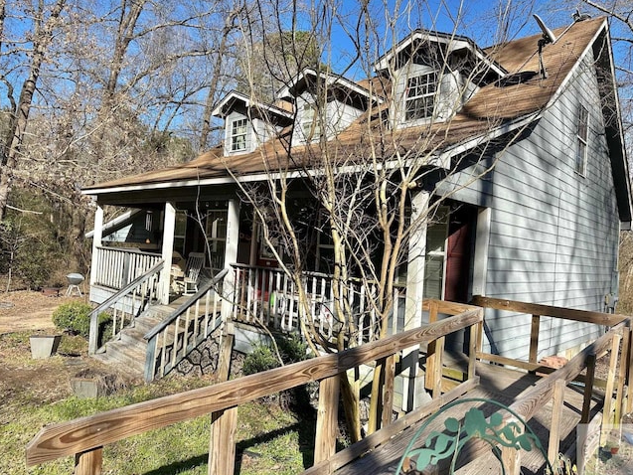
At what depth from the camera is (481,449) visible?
1.86m

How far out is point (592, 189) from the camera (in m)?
11.1

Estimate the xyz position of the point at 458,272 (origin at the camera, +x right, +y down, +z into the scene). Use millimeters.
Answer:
(2441, 605, 7333)

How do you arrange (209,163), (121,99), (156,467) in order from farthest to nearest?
(121,99) → (209,163) → (156,467)

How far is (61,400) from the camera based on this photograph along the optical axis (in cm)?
625

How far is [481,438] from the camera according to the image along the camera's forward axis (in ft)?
6.09

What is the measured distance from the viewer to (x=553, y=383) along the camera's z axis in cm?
257

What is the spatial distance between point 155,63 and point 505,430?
21.6 m

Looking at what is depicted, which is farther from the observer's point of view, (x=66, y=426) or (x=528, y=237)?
(x=528, y=237)

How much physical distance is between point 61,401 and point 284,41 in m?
5.84

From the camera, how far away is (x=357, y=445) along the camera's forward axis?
2943 mm

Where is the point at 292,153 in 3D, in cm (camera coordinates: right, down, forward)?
(-33, -116, 589)

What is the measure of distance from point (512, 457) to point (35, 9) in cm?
1676

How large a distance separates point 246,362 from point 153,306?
3.42 meters

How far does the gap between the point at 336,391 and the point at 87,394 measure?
5024 mm

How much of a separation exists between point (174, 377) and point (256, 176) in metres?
3.69

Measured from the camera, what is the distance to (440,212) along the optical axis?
24.7ft

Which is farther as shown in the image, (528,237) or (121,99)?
(121,99)

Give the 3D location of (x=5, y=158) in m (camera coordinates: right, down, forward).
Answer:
(-10.31, -2.62, 14.17)

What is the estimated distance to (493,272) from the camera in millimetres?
7165

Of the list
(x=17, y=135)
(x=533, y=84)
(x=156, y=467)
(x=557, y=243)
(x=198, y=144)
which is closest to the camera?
(x=156, y=467)

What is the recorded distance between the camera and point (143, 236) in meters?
15.7

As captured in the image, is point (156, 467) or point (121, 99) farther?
point (121, 99)
